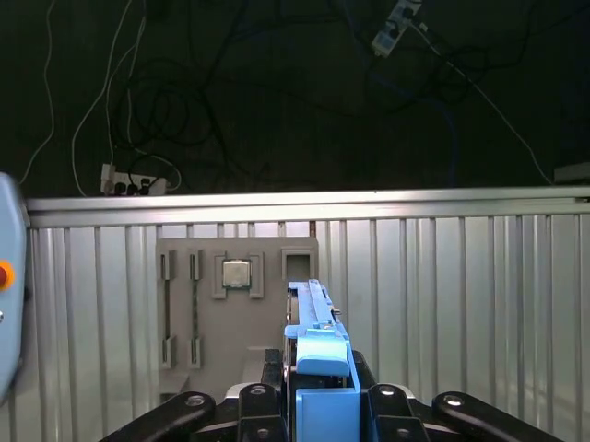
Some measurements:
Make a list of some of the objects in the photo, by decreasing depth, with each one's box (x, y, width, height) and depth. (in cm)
1. white power strip: [372, 0, 49, 58]; 130.6 cm
2. white power strip: [100, 164, 69, 32]; 126.3 cm
3. silver metal square block: [223, 260, 29, 28]; 45.7 cm

